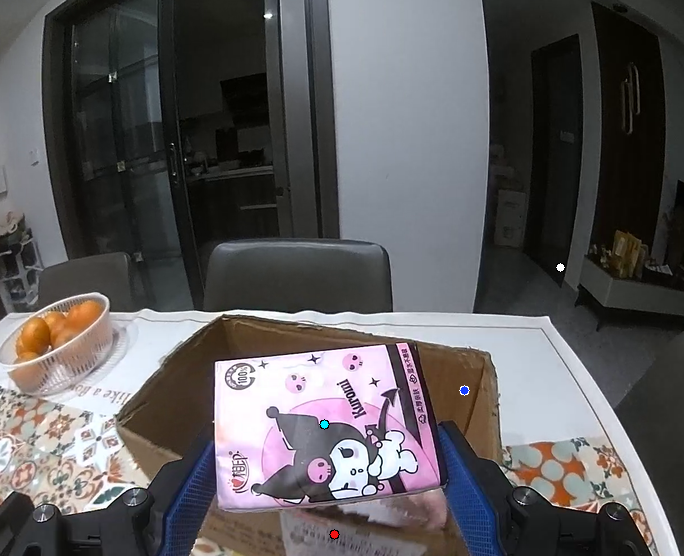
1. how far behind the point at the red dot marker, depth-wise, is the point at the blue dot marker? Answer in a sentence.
That's about 4.4 inches.
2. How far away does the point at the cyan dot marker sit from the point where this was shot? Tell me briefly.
Somewhere near 3.8 inches.
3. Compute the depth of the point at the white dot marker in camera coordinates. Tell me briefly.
Close to 98.6 inches.
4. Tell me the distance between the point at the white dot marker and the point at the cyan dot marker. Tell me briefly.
About 119.5 inches apart.
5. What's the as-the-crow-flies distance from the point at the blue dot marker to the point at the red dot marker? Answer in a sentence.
That's roughly 6.0 inches.
